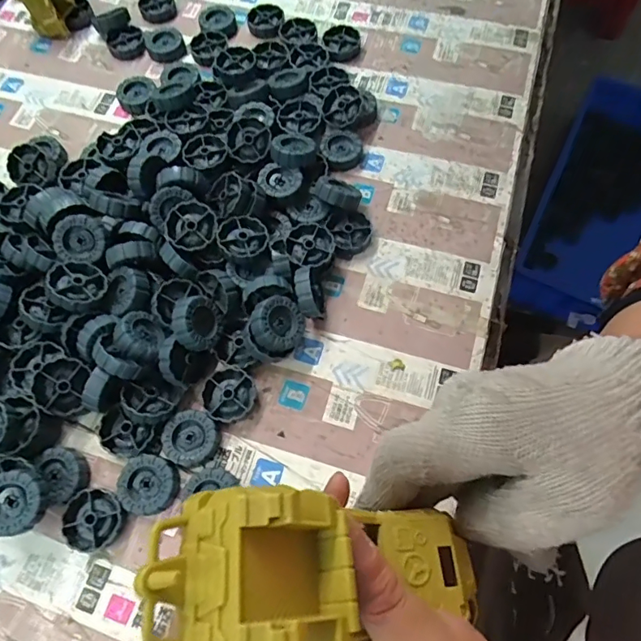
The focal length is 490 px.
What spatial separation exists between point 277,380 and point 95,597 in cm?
18.3

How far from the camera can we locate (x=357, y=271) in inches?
15.99

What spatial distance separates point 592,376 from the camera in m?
0.23

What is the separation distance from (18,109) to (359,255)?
376 mm

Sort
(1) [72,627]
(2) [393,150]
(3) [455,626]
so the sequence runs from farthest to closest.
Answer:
(2) [393,150] > (1) [72,627] > (3) [455,626]

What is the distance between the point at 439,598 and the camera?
0.22 m

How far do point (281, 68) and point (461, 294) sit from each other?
0.29m

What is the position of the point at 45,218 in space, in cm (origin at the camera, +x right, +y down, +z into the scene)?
(-21.4, -7.9, 38.3)

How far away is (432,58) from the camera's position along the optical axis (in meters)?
0.49

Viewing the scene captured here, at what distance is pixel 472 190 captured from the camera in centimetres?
43.0

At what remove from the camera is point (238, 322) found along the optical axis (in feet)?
1.24

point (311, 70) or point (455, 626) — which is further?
point (311, 70)

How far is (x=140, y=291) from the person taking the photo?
363 millimetres

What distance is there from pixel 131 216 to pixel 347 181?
0.606 ft

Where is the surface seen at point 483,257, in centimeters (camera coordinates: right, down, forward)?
(13.4, -5.2, 40.6)

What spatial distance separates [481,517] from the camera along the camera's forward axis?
0.23m

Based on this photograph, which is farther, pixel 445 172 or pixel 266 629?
pixel 445 172

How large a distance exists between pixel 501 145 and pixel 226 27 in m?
0.30

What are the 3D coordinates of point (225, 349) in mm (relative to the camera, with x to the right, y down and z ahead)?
(-72, 22, 376)

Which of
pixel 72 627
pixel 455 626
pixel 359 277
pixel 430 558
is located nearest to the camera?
pixel 455 626

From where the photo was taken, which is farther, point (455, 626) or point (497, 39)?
point (497, 39)

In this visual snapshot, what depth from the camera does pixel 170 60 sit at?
0.50 m

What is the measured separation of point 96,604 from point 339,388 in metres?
0.21
